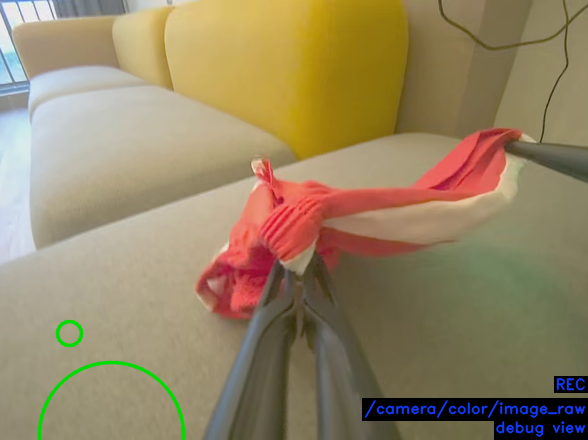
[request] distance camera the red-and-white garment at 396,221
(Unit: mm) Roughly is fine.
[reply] 169 millimetres
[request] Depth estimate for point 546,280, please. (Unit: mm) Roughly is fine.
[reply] 302 millimetres
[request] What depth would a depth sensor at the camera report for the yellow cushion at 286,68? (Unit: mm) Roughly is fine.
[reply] 691 millimetres
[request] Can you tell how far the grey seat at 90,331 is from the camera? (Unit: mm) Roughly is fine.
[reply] 252 millimetres
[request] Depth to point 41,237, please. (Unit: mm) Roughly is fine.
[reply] 517 millimetres
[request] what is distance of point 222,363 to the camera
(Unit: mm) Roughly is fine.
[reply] 227 millimetres
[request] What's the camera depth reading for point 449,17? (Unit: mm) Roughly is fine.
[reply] 614 millimetres
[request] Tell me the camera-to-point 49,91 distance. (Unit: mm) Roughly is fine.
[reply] 1254 millimetres
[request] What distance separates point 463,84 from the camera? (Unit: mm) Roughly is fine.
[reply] 659 millimetres
